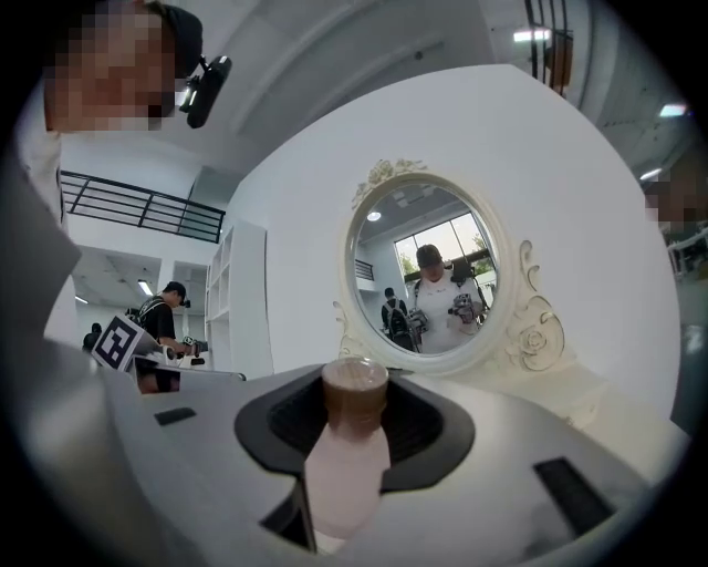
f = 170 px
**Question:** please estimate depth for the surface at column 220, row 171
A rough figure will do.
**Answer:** 307 centimeters

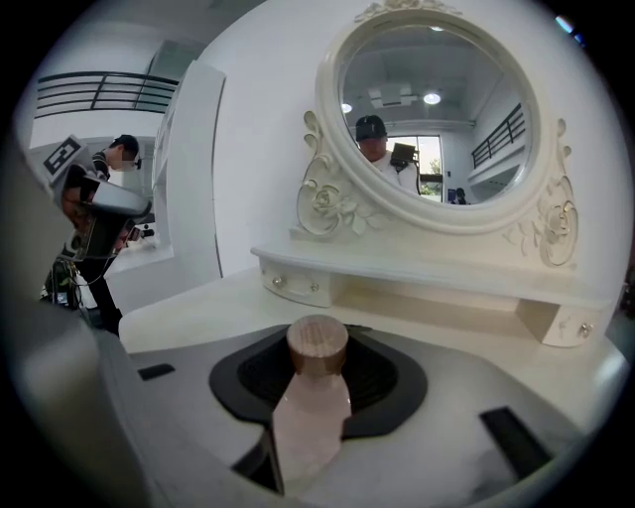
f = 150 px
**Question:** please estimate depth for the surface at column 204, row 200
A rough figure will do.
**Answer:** 67 centimeters

